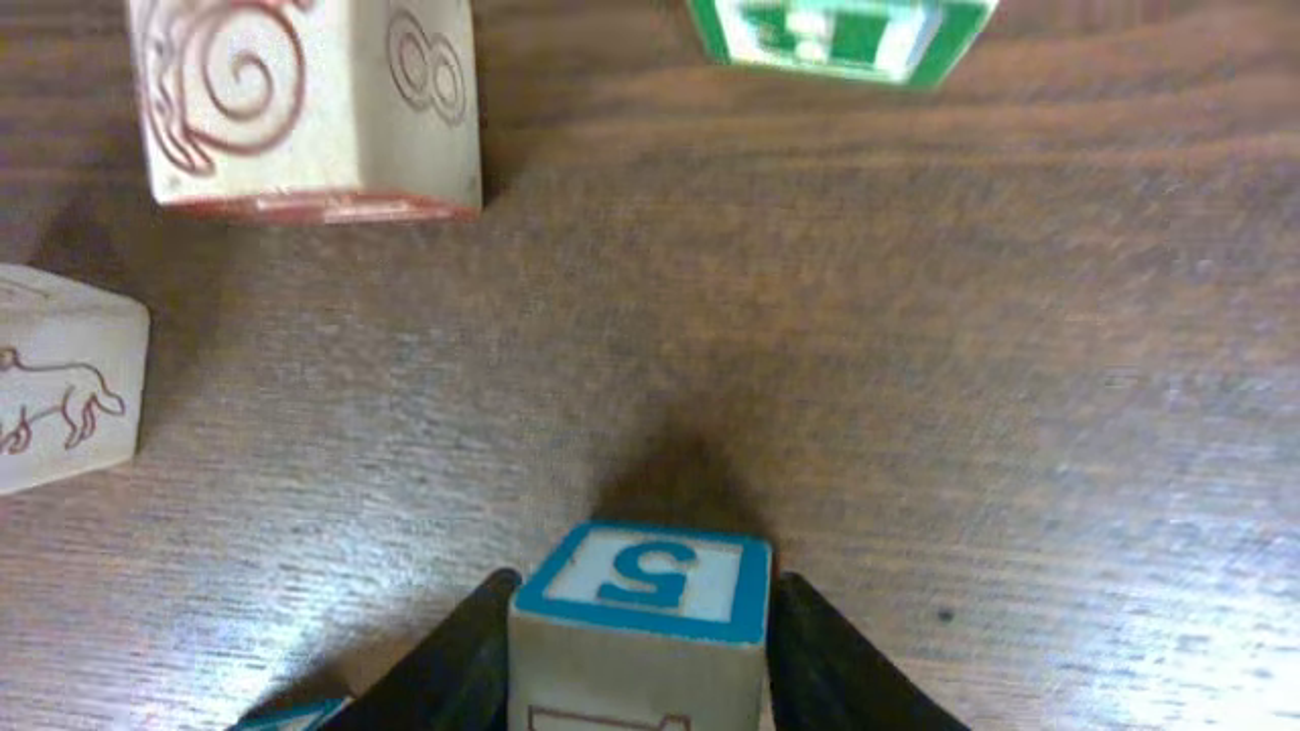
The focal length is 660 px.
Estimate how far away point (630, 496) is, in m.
0.106
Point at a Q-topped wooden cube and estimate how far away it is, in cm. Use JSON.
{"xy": [309, 94], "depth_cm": 7.6}
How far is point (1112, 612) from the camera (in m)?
0.093
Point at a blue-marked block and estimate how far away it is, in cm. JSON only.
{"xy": [638, 610], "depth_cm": 7.8}
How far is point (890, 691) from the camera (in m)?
0.061
